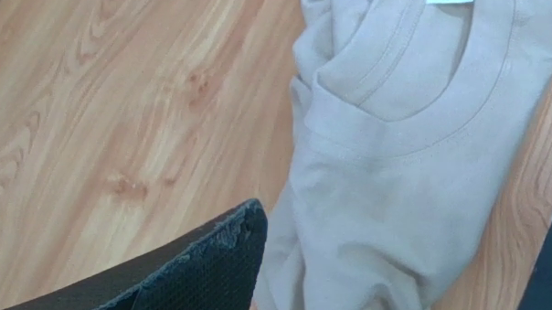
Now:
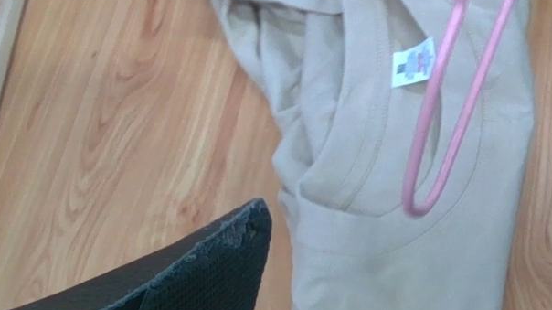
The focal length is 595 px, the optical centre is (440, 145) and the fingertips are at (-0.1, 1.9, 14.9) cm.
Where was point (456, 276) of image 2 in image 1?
[447, 195]
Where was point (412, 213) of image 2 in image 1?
[419, 127]
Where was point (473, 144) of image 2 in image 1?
[491, 75]
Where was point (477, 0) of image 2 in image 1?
out of view
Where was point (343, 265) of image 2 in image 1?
[344, 156]
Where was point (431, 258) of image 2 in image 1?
[428, 172]
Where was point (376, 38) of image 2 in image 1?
out of view
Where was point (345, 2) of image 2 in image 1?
out of view
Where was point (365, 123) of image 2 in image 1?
[392, 31]
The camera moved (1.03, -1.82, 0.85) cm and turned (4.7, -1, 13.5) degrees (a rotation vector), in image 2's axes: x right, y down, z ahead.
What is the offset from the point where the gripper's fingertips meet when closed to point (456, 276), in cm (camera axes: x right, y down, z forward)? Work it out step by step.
Match in image 1: (447, 195)
Lens distortion: small
Without the rotation = (447, 195) rotated by (-4.7, 1, -13.5) degrees = (475, 240)
Shift in y = 240 − 276 = -36 px
Pixels from centre = 240 − 145 = 95 px
Depth = (focal length × move down − pixels from centre × move ahead) ÷ shift = (595 × (-1.82) − 95 × 0.85) ÷ (-36) = (-1082.9 − 80.75) ÷ (-36) = -1163.65 ÷ (-36) = 32.3 cm
Right of the camera = (x − centre x) × depth ÷ focal length = (456 − 440) × 32.3 ÷ 595 = 0.9 cm
Down from the camera = (y − centre y) × depth ÷ focal length = (276 − 145) × 32.3 ÷ 595 = 7.1 cm
Offset = (right, down, depth) − fingertips = (0.9, 7.1, 32.3) − (-0.1, 1.9, 14.9) = (1.0, 5.2, 17.4) cm
Between the fingers? no
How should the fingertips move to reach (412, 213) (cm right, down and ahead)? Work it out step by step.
Match in image 1: (419, 127)
Lens distortion: small
Without the rotation = (419, 127) rotated by (-4.7, 1, -13.5) degrees = (431, 180)
Shift in y = 180 − 213 = -33 px
Pixels from centre = 180 − 145 = 35 px
Depth = (focal length × move down − pixels from centre × move ahead) ÷ shift = (595 × (-1.82) − 35 × 0.85) ÷ (-33) = (-1082.9 − 29.75) ÷ (-33) = -1112.65 ÷ (-33) = 33.7 cm
Right of the camera = (x − centre x) × depth ÷ focal length = (412 − 440) × 33.7 ÷ 595 = -1.6 cm
Down from the camera = (y − centre y) × depth ÷ focal length = (213 − 145) × 33.7 ÷ 595 = 3.9 cm
Offset = (right, down, depth) − fingertips = (-1.6, 3.9, 33.7) − (-0.1, 1.9, 14.9) = (-1.5, 2.0, 18.8) cm
Between the fingers? no
